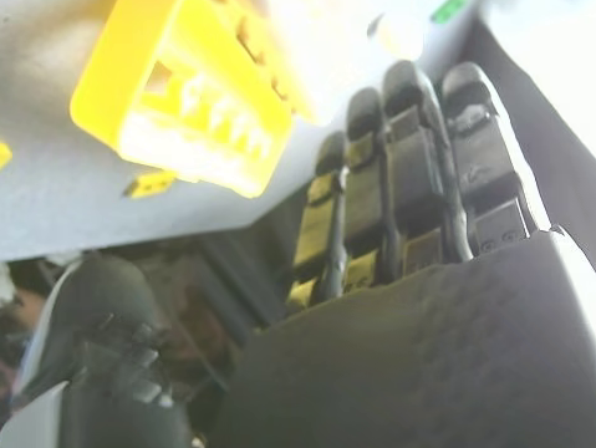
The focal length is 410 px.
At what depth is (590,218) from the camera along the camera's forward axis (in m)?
0.54

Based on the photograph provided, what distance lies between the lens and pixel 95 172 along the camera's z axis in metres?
0.35

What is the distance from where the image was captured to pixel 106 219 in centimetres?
42.9

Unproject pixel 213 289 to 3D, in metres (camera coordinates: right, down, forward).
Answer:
(-0.204, 0.161, 1.052)

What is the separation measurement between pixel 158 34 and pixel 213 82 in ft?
0.24

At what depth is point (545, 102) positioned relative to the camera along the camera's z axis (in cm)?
55.3

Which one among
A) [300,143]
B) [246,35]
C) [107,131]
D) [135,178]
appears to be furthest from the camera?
[300,143]

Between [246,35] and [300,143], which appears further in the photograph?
[300,143]

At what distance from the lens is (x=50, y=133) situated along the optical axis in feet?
0.91

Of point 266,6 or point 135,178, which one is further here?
point 135,178

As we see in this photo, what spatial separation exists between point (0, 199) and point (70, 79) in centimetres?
11.3

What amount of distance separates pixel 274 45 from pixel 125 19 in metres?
0.08

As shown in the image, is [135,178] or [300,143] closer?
[135,178]

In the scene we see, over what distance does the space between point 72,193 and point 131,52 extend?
7.41 inches

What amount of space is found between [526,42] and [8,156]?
0.59m

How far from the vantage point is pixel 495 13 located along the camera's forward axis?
1.768 feet

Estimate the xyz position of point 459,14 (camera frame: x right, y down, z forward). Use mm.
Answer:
(220, -287, 533)

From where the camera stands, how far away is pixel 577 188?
0.54 meters

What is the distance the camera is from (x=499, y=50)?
1.920 feet

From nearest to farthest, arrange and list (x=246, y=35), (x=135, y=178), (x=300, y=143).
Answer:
1. (x=246, y=35)
2. (x=135, y=178)
3. (x=300, y=143)

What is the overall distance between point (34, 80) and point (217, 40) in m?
0.10

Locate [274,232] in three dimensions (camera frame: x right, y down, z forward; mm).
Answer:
(-48, 17, 867)

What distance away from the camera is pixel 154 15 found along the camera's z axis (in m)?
0.20
